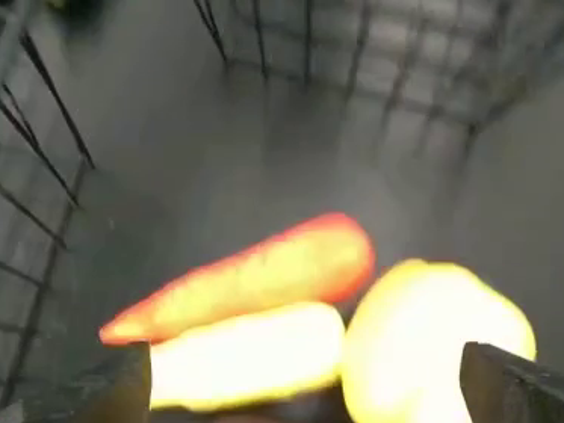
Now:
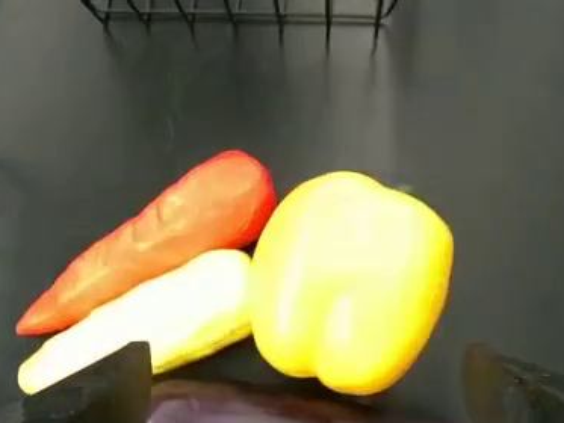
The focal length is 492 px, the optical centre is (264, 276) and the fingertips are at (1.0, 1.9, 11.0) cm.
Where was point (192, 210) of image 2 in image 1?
[297, 263]
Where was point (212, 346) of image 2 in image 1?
[298, 393]
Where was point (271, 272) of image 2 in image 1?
[368, 338]
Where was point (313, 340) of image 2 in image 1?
[404, 412]
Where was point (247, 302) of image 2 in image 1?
[340, 361]
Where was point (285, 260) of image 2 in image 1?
[383, 330]
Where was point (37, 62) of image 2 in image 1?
[152, 84]
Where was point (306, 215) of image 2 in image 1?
[415, 298]
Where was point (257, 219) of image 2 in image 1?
[357, 283]
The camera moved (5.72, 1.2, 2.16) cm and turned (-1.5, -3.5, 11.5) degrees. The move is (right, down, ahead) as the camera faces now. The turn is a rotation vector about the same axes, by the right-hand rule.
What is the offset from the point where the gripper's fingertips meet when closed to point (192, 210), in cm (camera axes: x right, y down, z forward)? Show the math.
In image 1: (297, 263)
Lens distortion: small
Without the rotation = (297, 263) rotated by (1.5, 3.5, -11.5) degrees = (323, 241)
Parallax in x = 323 - 192 = 131 px
Pixels from centre = 323 - 264 = 59 px
Depth = (focal length · move right - pixels from centre · move ahead) / parallax = (492 · 5.72 - 59 · 2.16) / 131 = (2814.24 - 127.44) / 131 = 2686.8 / 131 = 20.5 cm
Right of the camera = (x - centre x) · depth / focal length = (192 - 264) · 20.5 / 492 = -3.0 cm
Down from the camera = (y - centre y) · depth / focal length = (210 - 276) · 20.5 / 492 = -2.8 cm
Offset = (right, down, depth) - fingertips = (-3.0, -2.8, 20.5) - (1.0, 1.9, 11.0) = (-4.0, -4.7, 9.5) cm
Between the fingers? no
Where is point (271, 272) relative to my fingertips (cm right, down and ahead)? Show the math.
In image 1: (368, 338)
Lens distortion: small
Without the rotation = (368, 338) rotated by (1.5, 3.5, -11.5) degrees = (409, 301)
Parallax in x = 409 - 271 = 138 px
Pixels from centre = 409 - 264 = 145 px
Depth = (focal length · move right - pixels from centre · move ahead) / parallax = (492 · 5.72 - 145 · 2.16) / 138 = (2814.24 - 313.2) / 138 = 2501.04 / 138 = 18.1 cm
Right of the camera = (x - centre x) · depth / focal length = (271 - 264) · 18.1 / 492 = 0.3 cm
Down from the camera = (y - centre y) · depth / focal length = (272 - 276) · 18.1 / 492 = -0.1 cm
Offset = (right, down, depth) - fingertips = (0.3, -0.1, 18.1) - (1.0, 1.9, 11.0) = (-0.7, -2.0, 7.1) cm
Between the fingers? no
